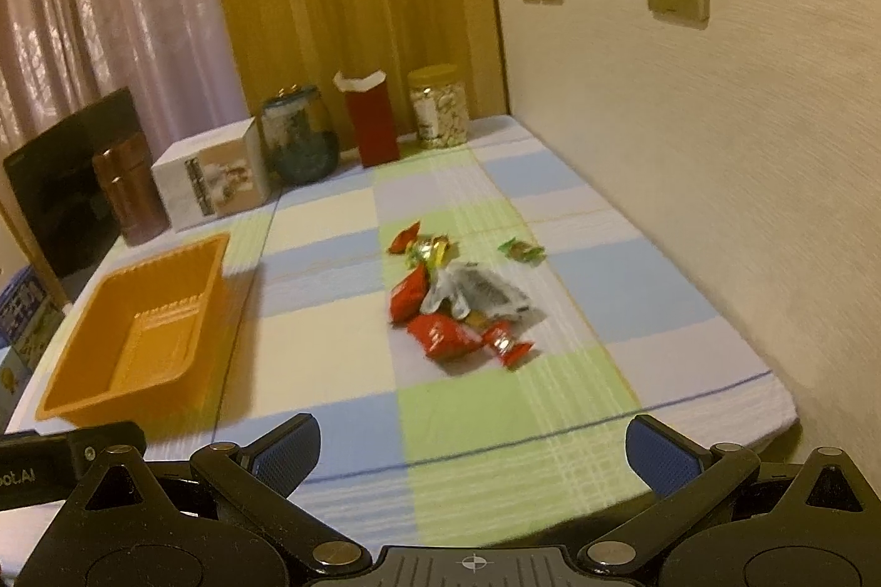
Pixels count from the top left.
Starting from the centre of the picture, which direction leads away from the brown canister, right or left?
Answer: right
If the length of the small red candy at [444, 340] is found by multiplying the length of the brown canister by some factor, would a factor smaller than 1 be wrong?
Answer: no
In a largest-first ranking, would it be wrong to place the brown canister ahead of the small red candy at [444, 340]?
Answer: no
Does `assert z(the small red candy at [444, 340]) <= z(the brown canister)` pass, with z the distance along the camera's optical axis?
Answer: yes
From this camera angle, which side of the small red candy at [444, 340] should you search to find the brown canister: left or right?
Answer: left
Suppose the small red candy at [444, 340] and the brown canister were aligned directly in front of the lens, one behind the other. Which would hide the other, the small red candy at [444, 340] or the brown canister?
Answer: the small red candy
